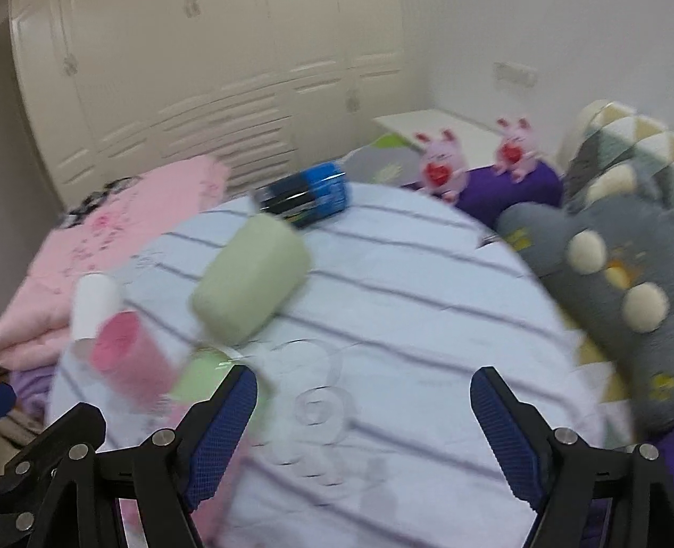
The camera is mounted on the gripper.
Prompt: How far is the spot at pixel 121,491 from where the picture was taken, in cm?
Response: About 6 centimetres

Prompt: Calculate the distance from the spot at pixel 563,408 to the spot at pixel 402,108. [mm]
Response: About 2041 millimetres

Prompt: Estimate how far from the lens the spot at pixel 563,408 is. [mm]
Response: About 177 millimetres

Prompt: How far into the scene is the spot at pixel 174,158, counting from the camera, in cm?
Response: About 166 centimetres

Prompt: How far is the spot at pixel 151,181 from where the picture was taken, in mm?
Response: About 1166 millimetres

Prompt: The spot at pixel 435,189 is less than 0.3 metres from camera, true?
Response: No

